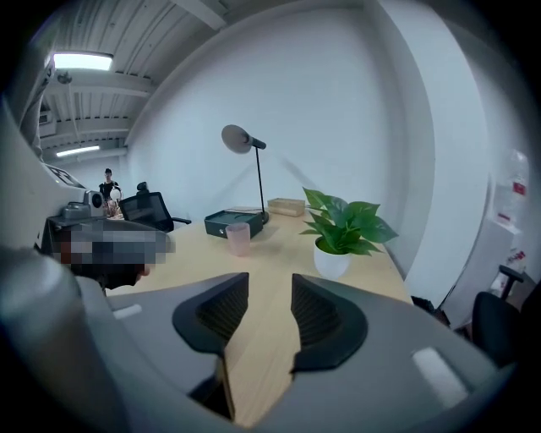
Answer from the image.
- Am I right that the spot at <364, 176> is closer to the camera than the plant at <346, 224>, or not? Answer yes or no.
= no
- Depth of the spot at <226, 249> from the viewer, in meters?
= 0.43
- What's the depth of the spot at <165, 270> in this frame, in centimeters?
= 31
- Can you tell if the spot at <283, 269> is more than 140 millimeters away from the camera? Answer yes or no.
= yes
